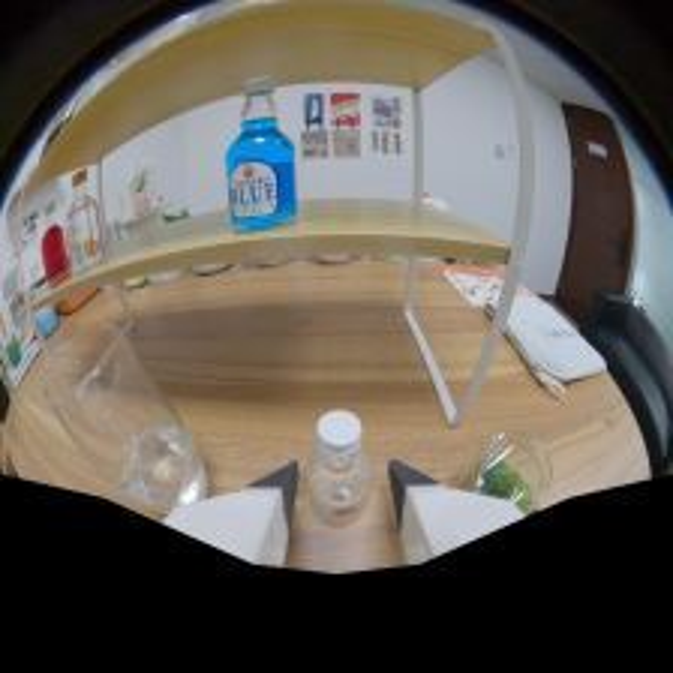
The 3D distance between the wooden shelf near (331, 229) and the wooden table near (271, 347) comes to 0.211 metres.
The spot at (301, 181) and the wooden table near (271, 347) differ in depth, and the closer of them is the wooden table near (271, 347).
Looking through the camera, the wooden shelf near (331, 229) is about 0.124 metres away.
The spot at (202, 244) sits 0.119 metres from the camera.
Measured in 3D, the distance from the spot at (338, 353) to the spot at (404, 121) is 1.938 metres.
